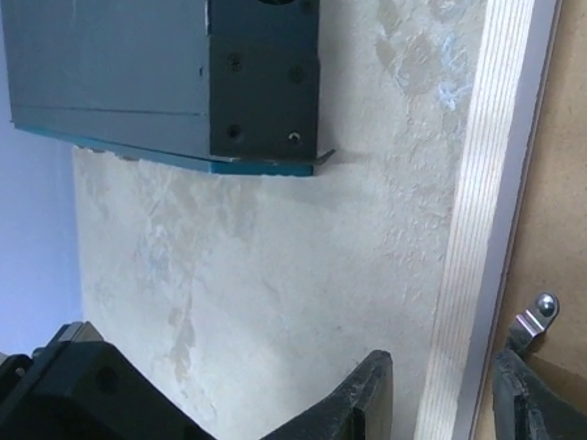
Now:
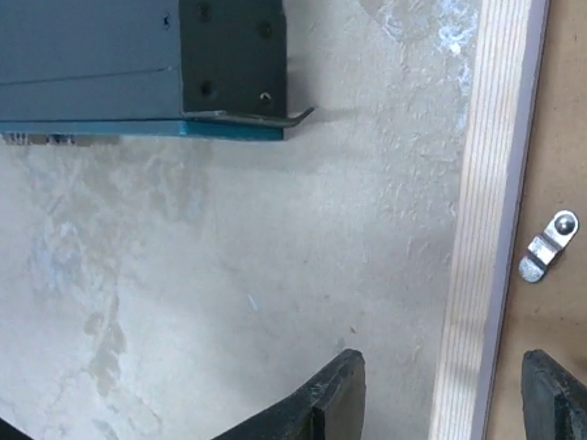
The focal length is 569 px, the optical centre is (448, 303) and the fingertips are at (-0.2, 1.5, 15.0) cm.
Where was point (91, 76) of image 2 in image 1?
[155, 112]
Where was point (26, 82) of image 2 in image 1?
[117, 110]
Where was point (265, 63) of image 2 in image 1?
[295, 105]
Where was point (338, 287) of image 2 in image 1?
[348, 320]
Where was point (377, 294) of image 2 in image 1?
[378, 333]
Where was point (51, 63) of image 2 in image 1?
[131, 96]
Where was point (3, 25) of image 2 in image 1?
[105, 59]
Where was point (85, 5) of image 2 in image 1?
[152, 50]
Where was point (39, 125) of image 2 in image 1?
[126, 149]
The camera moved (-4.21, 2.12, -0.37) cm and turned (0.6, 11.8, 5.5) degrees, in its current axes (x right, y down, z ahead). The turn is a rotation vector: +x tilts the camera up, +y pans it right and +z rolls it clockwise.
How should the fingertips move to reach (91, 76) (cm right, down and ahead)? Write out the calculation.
In image 1: (155, 112)
Lens distortion: small
Corrected for the turn = (155, 112) rotated by (-0.6, -11.8, -5.5) degrees = (-32, 130)
Disparity in x = -32 - 91 = -123 px
Pixels from centre = -32 - 448 = -480 px
Depth = (focal length × move right - pixels from centre × move ahead) / disparity = (569 × (-4.21) - (-480) × (-0.37)) / (-123) = (-2395.49 - 177.6) / (-123) = -2573.09 / (-123) = 20.9 cm
Right of the camera ≈ -13.3 cm
Down from the camera ≈ -8.5 cm
Offset = (right, down, depth) - fingertips = (-13.3, -8.5, 20.9) - (-0.2, 1.5, 15.0) = (-13.1, -10.0, 5.9) cm
Between the fingers? no
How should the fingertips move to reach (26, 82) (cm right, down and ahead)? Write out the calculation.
In image 1: (117, 110)
Lens distortion: small
Corrected for the turn = (117, 110) rotated by (-0.6, -11.8, -5.5) degrees = (-83, 129)
Disparity in x = -83 - 26 = -109 px
Pixels from centre = -83 - 448 = -531 px
Depth = (focal length × move right - pixels from centre × move ahead) / disparity = (569 × (-4.21) - (-531) × (-0.37)) / (-109) = (-2395.49 - 196.47) / (-109) = -2591.96 / (-109) = 23.8 cm
Right of the camera ≈ -17.9 cm
Down from the camera ≈ -9.4 cm
Offset = (right, down, depth) - fingertips = (-17.9, -9.4, 23.8) - (-0.2, 1.5, 15.0) = (-17.7, -10.9, 8.8) cm
Between the fingers? no
